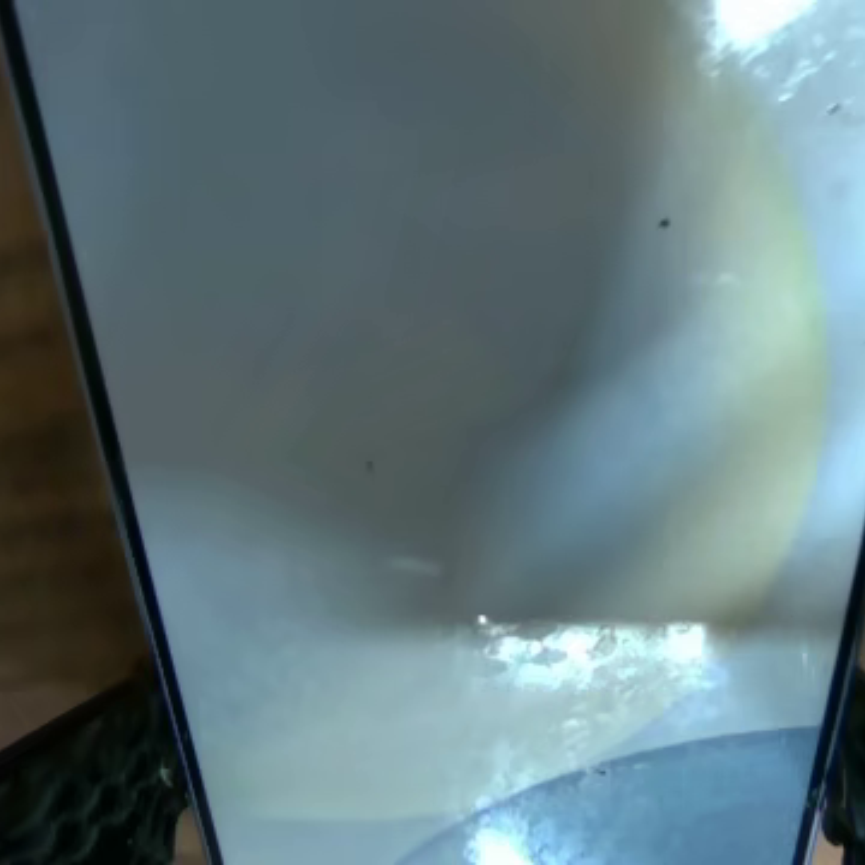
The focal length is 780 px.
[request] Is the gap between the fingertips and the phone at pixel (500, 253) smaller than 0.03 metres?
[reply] no
